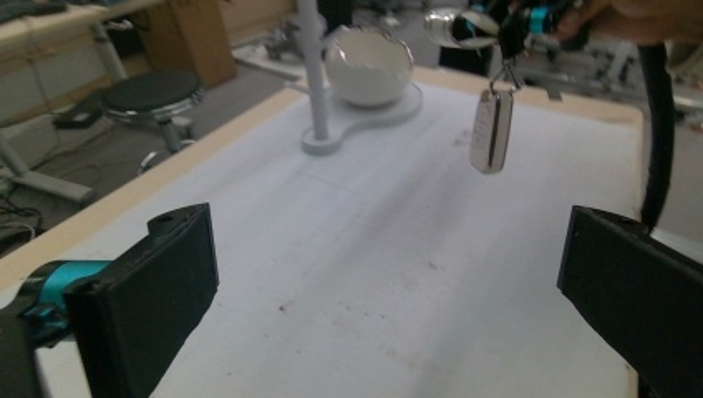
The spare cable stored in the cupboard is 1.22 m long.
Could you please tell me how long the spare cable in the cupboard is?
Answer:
1.22 m
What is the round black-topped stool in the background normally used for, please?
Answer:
Sitting on
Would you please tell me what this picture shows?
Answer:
A white-topped table in a cluttered room is seen between two black gripper fingers, with a bowl on a stand and a small flat item hanging from another device at the far side.
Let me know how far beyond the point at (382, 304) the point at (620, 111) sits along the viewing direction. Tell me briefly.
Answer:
Depth difference is 10.5 in.
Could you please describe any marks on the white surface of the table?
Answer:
The white surface has scattered brownish smudges and small specks on it.
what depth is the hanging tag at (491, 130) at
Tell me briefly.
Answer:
Somewhere near 10.5 in.
